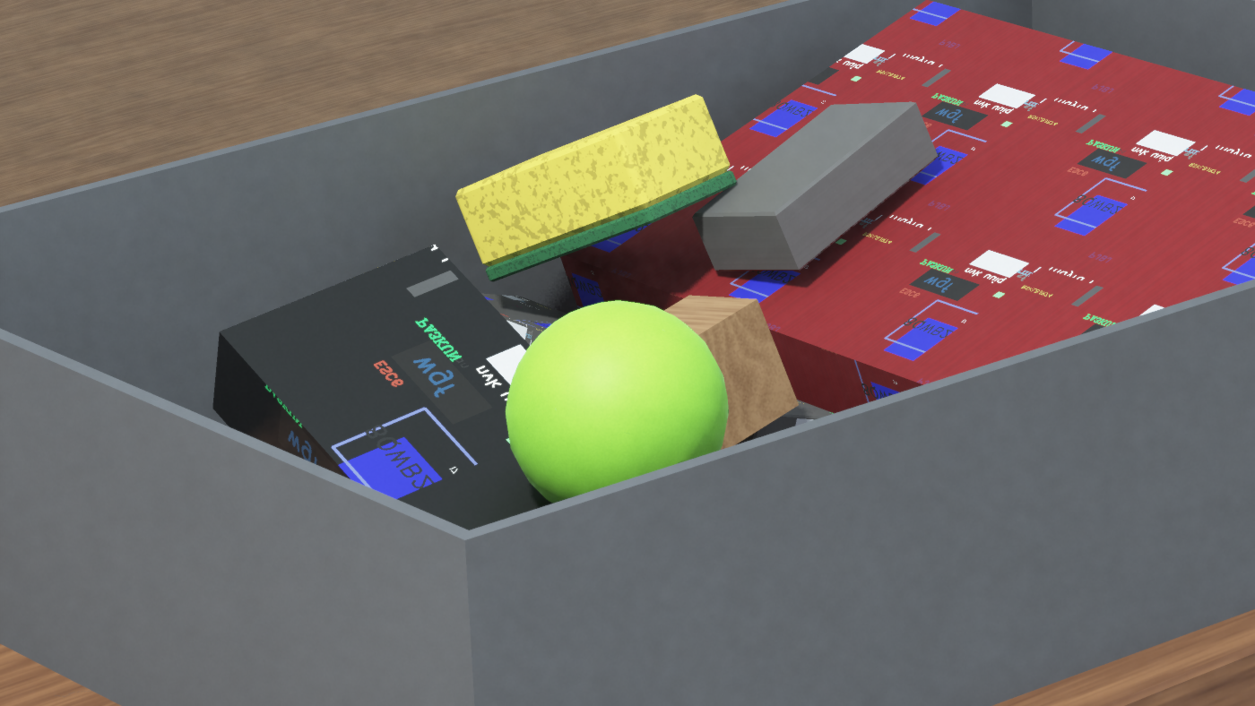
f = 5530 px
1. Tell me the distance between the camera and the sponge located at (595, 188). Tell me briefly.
It's roughly 209 cm from the lens.
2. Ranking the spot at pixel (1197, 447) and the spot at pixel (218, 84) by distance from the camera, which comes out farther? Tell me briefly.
My answer is the spot at pixel (218, 84).
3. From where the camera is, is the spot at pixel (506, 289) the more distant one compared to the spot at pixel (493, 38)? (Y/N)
N
